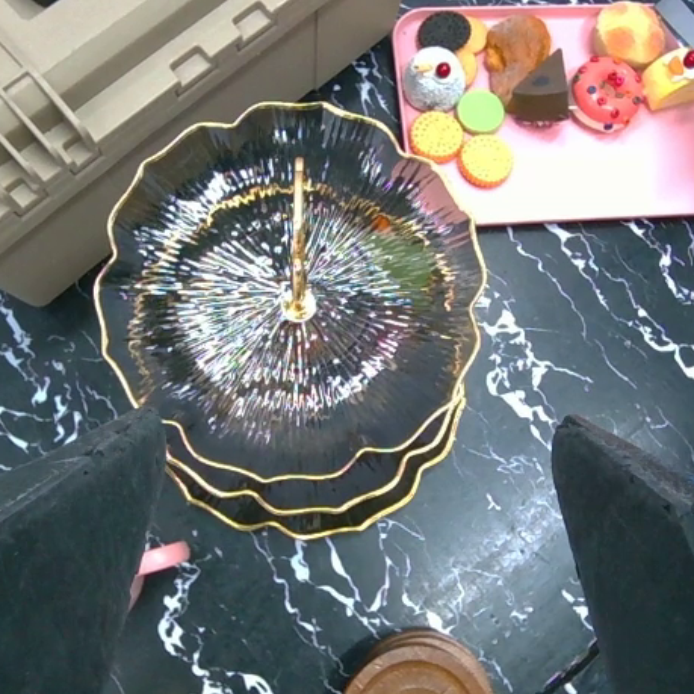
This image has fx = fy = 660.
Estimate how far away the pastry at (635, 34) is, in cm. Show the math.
Physical size ≈ 6.6 cm
Edge pixels: (596, 21), (664, 44)
Size in the image = √((664 − 596)² + (44 − 21)²) = 72 px
Depth = focal length × physical size / size in the image = 660 × 6.6 / 72 = 60.5 cm
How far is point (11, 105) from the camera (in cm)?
33.9
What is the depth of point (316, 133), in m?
0.300
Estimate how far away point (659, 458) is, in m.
0.546
